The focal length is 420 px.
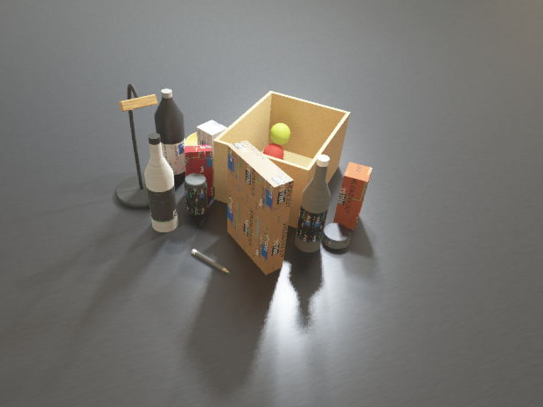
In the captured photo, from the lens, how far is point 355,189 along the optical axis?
1212mm

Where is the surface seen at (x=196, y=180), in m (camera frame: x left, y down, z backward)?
(0.222, -0.068, -1.240)

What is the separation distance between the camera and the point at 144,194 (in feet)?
4.377

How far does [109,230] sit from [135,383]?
499 mm

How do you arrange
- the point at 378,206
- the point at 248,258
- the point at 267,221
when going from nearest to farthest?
the point at 267,221, the point at 248,258, the point at 378,206

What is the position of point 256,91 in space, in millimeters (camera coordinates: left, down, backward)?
(70, -538, -2025)

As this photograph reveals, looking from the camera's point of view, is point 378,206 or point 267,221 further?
point 378,206

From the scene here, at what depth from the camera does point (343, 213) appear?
1.277 meters

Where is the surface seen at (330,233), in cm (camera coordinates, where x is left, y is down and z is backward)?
(-17.3, 8.9, -122.8)

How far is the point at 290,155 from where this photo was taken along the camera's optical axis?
62.96 inches

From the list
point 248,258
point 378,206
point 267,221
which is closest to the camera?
point 267,221

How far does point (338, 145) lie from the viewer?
1.439 m

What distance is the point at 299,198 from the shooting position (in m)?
1.217

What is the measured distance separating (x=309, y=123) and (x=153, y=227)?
2.178 ft

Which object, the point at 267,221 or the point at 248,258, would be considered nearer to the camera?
the point at 267,221

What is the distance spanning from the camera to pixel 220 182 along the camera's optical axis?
1.314m

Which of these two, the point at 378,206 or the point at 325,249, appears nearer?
the point at 325,249

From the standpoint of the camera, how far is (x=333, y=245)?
121.7 cm

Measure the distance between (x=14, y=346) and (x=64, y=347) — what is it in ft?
0.350

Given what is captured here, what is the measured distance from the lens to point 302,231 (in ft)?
3.851

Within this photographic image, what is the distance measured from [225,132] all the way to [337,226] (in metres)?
0.444

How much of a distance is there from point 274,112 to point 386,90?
0.861 m

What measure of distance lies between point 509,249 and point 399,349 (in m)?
0.567
